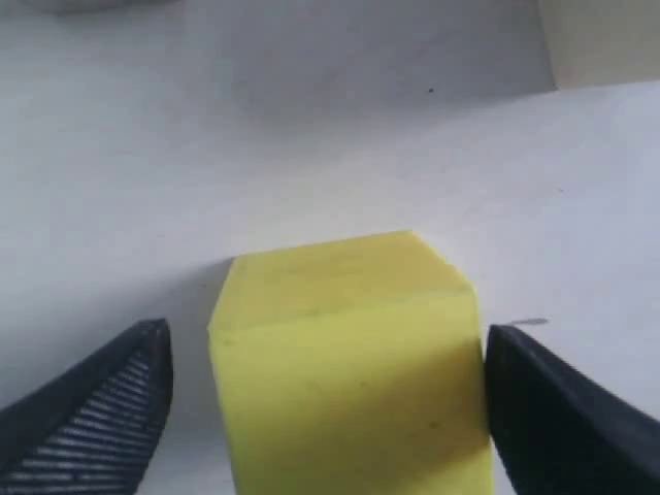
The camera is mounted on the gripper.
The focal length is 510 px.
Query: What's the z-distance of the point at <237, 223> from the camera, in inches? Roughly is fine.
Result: 7 in
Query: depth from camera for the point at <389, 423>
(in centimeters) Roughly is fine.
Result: 11 cm
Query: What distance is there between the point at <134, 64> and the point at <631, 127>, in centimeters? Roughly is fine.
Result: 16 cm
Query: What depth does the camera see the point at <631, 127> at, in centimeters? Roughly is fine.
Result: 17 cm
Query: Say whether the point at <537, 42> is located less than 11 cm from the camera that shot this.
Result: No
